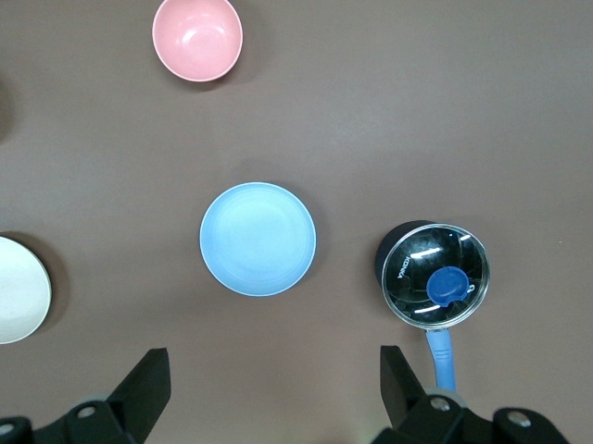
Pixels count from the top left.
Prompt: What's the distance from my viewpoint to the point at (x=273, y=163)?
Response: It's 62.3 cm away.

Prompt: What's the camera's distance to the point at (x=157, y=215)?
Response: Depth: 63.5 cm.

Prompt: Let me know the depth of the point at (x=119, y=339).
Response: 66.5 cm from the camera.

Prompt: For this image, determine the depth of the point at (x=507, y=107).
Response: It's 60.4 cm away.

Prompt: Give the depth of the point at (x=297, y=116) relative to the camera.
Response: Maybe 60.9 cm.

